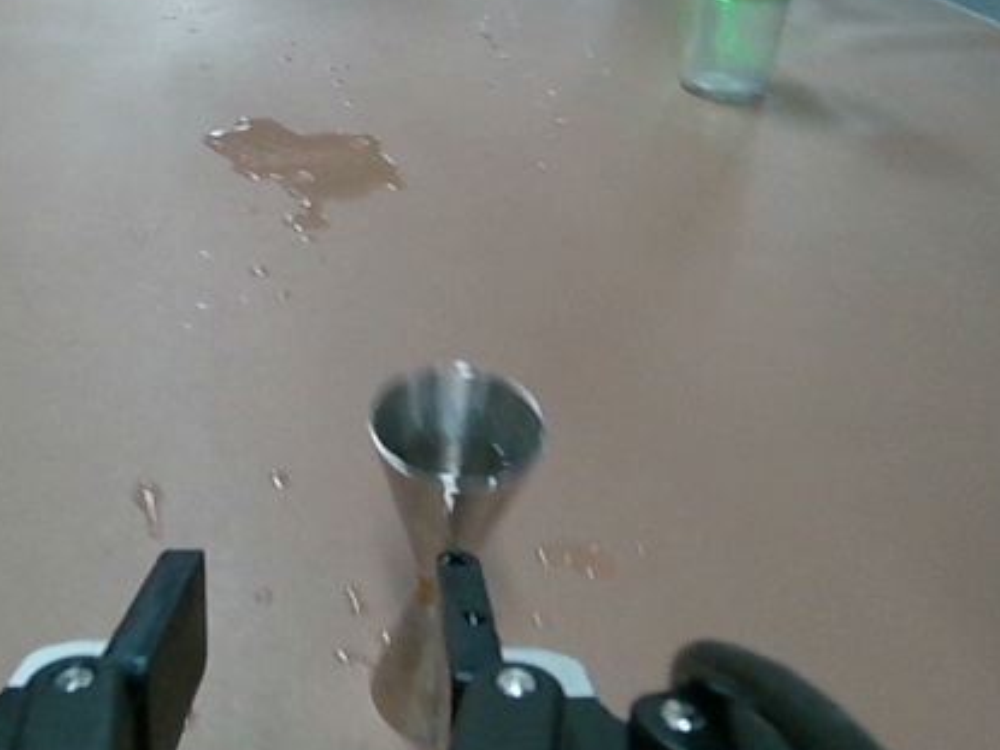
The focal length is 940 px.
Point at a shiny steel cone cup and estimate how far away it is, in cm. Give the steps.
Pixel: (456, 428)
Edges: (436, 365), (491, 527)
Apparent size = sqrt((491 - 436)^2 + (527 - 365)^2) = 171 px
True size ≈ 4.8 cm
Depth = focal length * true size / apparent size = 940 * 4.8 / 171 = 26.4 cm
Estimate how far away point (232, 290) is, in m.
0.517
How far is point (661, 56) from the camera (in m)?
0.860
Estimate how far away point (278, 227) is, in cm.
57.6
